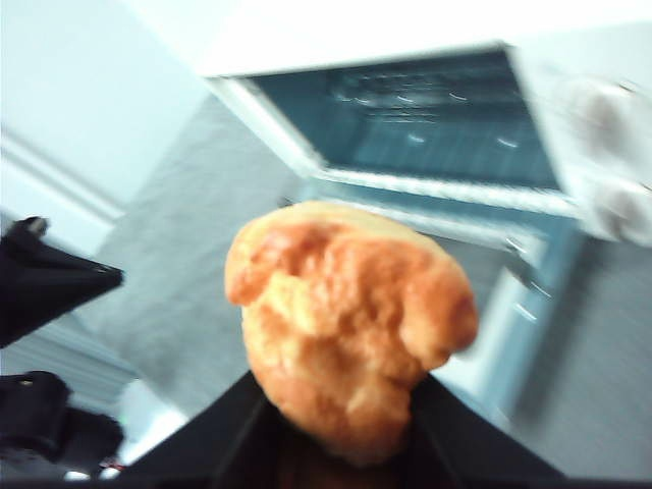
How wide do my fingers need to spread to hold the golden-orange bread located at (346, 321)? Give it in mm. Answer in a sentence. The breadth of the golden-orange bread located at (346, 321) is about 44mm.
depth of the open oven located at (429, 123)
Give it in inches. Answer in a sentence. The open oven located at (429, 123) has a depth from the camera of 18.9in.
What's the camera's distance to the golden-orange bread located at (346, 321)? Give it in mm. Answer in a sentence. The camera sees the golden-orange bread located at (346, 321) at a depth of 79mm.
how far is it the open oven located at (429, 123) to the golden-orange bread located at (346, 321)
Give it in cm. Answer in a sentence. Going straight from the open oven located at (429, 123) to the golden-orange bread located at (346, 321) covers 43.4cm.
